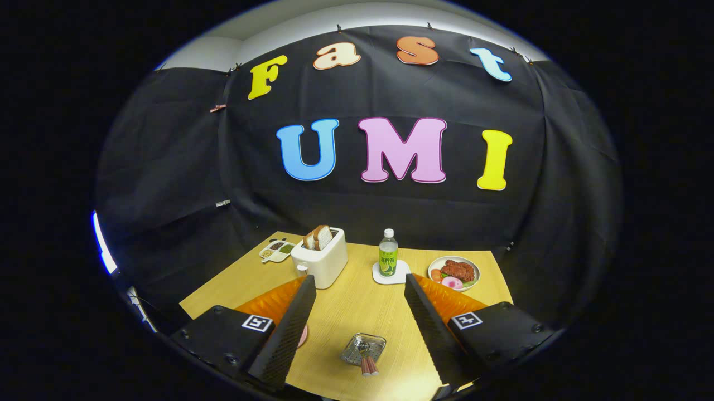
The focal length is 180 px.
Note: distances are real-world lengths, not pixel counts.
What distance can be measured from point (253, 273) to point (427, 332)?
77.3 cm

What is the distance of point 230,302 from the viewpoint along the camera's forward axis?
433 millimetres

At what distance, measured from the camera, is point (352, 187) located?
2.667 ft

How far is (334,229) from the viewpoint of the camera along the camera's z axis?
713 mm

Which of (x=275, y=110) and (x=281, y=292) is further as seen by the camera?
(x=275, y=110)

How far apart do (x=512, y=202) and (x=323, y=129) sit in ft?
3.16

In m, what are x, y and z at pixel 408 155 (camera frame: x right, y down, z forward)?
(0.187, -0.244, 0.693)

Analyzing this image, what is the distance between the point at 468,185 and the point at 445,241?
12.98 inches

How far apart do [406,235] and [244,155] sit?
1.05 meters

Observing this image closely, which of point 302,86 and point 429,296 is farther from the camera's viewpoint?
point 302,86

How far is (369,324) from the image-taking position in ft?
1.32

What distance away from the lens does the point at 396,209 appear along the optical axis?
806 mm

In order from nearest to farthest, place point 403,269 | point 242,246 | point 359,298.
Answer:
point 359,298
point 403,269
point 242,246

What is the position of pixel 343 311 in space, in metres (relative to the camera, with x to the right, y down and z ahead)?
(-0.054, 0.353, 0.459)

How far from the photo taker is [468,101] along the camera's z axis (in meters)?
0.53

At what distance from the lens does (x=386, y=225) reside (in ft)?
2.79

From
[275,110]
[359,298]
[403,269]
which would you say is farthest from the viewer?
[275,110]

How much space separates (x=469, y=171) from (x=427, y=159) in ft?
0.64

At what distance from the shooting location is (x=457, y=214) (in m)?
0.75

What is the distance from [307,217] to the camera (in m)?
0.95

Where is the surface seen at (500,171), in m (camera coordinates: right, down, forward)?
(0.604, -0.183, 0.614)

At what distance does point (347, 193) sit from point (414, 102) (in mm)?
548

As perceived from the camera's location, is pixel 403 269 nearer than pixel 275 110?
Yes
